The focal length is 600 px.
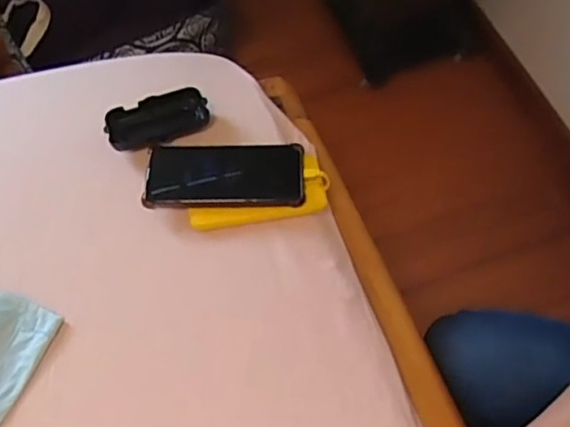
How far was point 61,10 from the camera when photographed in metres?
1.224

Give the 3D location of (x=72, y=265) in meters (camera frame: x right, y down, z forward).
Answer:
(-0.213, 0.052, 0.598)

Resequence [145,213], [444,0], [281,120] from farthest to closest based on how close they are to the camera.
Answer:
[444,0] → [281,120] → [145,213]

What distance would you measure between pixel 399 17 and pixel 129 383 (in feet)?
3.209

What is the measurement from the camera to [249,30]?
1.276 metres

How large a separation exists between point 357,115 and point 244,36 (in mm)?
306

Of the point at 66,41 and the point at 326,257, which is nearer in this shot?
the point at 326,257

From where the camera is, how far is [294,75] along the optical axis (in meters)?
1.323

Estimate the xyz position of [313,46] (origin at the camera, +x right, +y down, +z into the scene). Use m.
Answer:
(0.063, -0.367, 1.311)

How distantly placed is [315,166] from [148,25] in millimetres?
853

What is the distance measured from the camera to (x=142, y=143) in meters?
0.638

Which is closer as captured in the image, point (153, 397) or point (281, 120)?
point (153, 397)

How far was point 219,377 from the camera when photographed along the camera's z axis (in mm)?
573

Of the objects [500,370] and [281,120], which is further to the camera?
[281,120]

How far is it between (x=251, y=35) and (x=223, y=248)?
79.9 centimetres

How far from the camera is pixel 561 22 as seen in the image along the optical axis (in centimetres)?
127.9

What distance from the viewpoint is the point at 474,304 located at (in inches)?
43.05

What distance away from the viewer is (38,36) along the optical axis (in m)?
1.075

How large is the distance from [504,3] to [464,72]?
0.159 meters

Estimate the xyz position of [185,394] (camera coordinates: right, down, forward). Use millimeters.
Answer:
(-94, 172, 567)

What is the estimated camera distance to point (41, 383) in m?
0.549

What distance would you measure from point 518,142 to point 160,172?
94.1 cm

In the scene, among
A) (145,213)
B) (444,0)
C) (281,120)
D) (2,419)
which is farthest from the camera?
(444,0)
